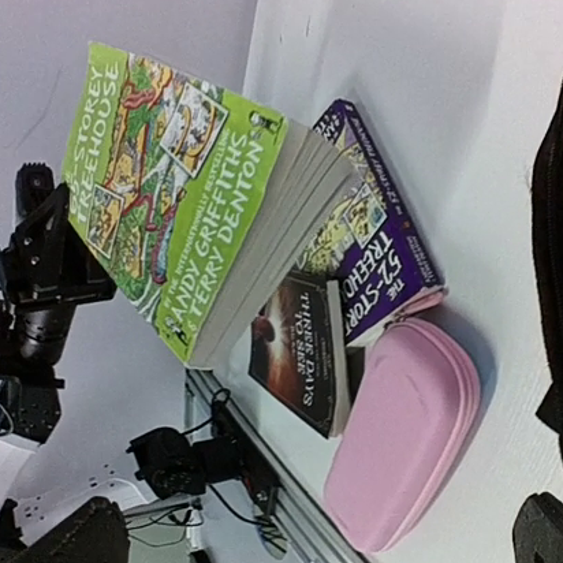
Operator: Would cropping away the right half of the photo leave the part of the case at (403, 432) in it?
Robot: no
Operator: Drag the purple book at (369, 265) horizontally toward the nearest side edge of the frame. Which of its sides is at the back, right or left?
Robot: left
